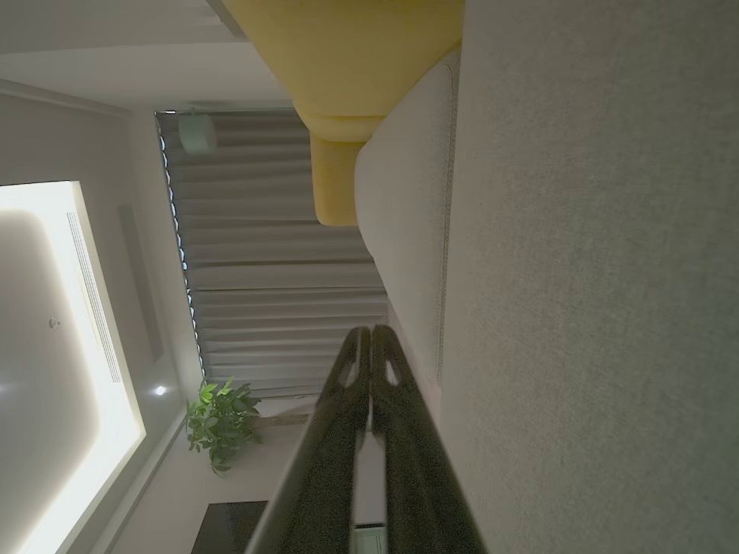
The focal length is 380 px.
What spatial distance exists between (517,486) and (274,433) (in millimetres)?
3754

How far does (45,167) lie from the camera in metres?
2.43

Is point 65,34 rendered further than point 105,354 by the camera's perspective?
No

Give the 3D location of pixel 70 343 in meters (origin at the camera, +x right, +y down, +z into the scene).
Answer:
(-1.866, 0.413, 2.281)

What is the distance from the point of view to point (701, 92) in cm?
12.2

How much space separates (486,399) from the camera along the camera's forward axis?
0.28 metres

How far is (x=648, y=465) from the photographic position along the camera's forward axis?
13.8 centimetres

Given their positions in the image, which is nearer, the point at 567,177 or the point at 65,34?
the point at 567,177

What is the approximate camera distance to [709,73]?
0.12 meters

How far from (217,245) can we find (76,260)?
1.52m

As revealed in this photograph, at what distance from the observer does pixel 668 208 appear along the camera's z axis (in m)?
0.13

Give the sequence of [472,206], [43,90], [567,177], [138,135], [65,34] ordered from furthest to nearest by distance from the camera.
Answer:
[138,135] → [43,90] → [65,34] → [472,206] → [567,177]

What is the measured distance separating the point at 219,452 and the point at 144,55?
9.573 ft

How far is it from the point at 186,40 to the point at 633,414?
2.00 meters

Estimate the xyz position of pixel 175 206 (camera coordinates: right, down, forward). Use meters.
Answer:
(-1.860, -0.671, 3.655)

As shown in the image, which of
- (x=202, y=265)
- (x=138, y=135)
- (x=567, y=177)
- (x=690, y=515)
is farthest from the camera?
(x=202, y=265)

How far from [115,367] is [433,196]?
2.80 metres

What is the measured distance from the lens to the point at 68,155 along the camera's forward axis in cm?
262.7

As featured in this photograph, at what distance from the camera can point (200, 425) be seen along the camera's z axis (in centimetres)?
319.4

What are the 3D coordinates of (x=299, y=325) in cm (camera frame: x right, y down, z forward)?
(-76.1, 52.3, 406.0)

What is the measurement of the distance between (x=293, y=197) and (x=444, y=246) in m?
3.36

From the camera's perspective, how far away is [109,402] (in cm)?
250.4

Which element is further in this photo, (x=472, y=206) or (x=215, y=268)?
(x=215, y=268)
